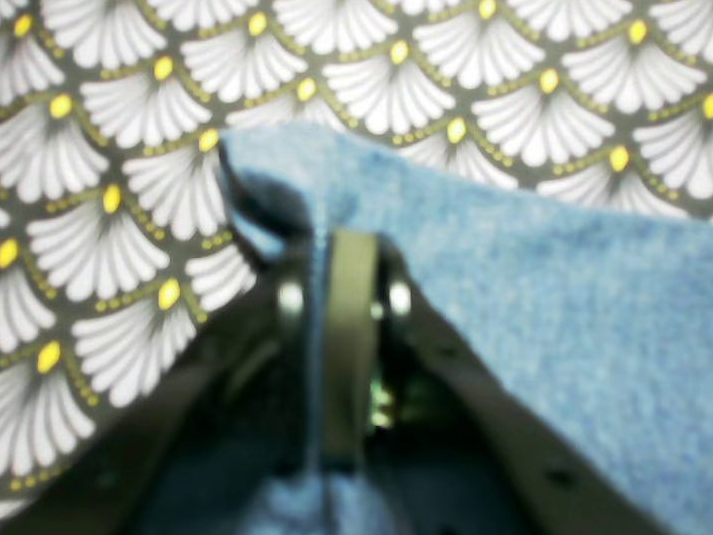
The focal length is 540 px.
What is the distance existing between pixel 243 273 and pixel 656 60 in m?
0.115

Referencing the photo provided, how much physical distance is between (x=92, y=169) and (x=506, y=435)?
4.50 inches

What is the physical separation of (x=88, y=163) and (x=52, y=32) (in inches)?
1.71

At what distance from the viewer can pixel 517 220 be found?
12.1 centimetres

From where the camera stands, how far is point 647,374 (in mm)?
112

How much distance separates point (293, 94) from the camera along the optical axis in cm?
14.1

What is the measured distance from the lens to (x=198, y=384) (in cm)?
7.5

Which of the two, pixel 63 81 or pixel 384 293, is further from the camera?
pixel 63 81

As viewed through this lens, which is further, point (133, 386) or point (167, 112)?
point (167, 112)

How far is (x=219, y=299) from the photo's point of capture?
12.0 centimetres

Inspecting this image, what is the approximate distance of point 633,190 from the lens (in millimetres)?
129

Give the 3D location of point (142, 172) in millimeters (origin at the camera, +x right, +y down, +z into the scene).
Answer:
(-52, -23, 131)

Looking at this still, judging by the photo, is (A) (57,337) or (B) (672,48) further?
(B) (672,48)

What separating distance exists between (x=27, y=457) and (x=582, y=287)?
0.399 ft

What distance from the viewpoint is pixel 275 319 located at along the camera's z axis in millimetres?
91

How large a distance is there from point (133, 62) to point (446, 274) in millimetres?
99

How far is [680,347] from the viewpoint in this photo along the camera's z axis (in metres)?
0.113

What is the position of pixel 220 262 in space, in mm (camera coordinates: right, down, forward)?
(-31, -1, 123)

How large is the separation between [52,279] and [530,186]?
0.370 ft

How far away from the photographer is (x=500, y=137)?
0.448 feet

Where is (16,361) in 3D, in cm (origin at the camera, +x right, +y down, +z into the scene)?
(-7.5, 2.1, 11.4)
